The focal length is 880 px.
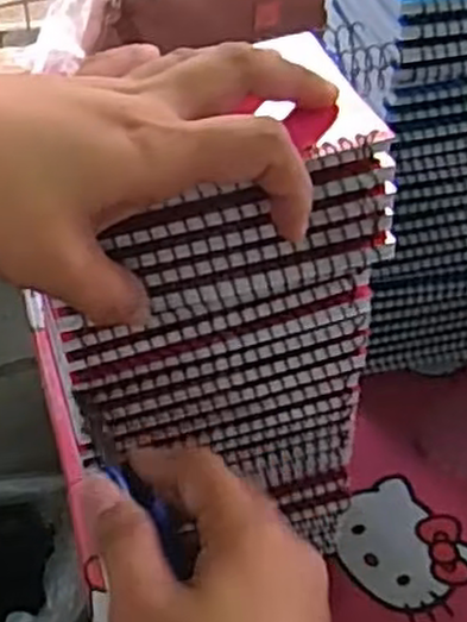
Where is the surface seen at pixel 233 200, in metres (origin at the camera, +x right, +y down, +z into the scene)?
(0.000, -0.039, 0.311)

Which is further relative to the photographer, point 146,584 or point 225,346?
point 225,346

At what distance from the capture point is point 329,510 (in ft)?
1.53

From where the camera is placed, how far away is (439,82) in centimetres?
43.3

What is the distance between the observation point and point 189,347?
360 mm

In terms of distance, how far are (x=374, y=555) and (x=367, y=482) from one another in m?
0.05

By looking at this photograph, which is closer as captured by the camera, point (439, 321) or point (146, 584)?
point (146, 584)

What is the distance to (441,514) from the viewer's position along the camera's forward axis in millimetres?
538

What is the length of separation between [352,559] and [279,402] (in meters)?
0.16

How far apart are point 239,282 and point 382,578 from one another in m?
0.25

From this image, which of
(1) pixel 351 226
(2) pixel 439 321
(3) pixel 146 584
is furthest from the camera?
(2) pixel 439 321

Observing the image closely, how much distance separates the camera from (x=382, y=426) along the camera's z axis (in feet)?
1.87

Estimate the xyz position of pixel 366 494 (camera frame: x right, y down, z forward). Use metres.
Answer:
(0.080, 0.111, 0.546)

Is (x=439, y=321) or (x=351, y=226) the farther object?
(x=439, y=321)

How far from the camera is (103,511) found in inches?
12.26

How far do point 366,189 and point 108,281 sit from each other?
10.5cm

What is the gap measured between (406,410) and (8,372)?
26.16 inches

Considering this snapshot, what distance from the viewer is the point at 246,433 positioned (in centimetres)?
40.9

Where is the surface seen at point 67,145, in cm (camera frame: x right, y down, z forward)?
(-4.9, -4.8, 25.6)

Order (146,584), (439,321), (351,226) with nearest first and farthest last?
1. (146,584)
2. (351,226)
3. (439,321)

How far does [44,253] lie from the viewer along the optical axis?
0.26 m

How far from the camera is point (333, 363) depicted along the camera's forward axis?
397mm

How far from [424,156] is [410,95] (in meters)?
0.04
